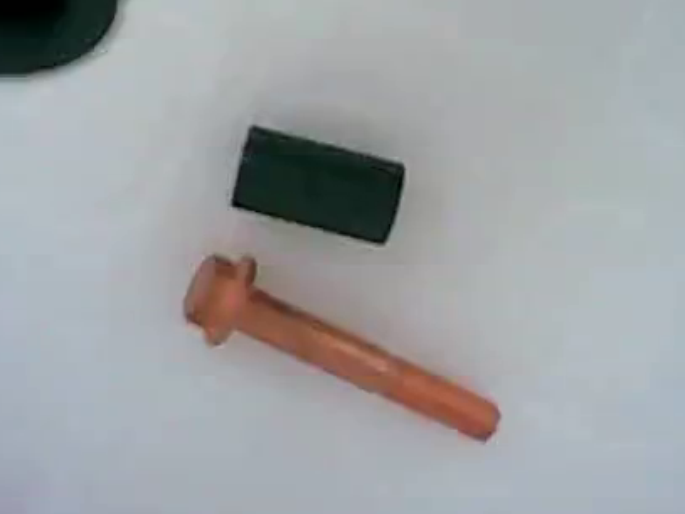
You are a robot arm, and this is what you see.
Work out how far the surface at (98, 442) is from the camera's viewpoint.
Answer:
About 32.3 centimeters.
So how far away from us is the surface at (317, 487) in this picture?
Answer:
About 32.6 centimeters.
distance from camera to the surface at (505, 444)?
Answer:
About 33.5 centimeters.
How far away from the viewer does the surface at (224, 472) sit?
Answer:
About 32.5 centimeters.
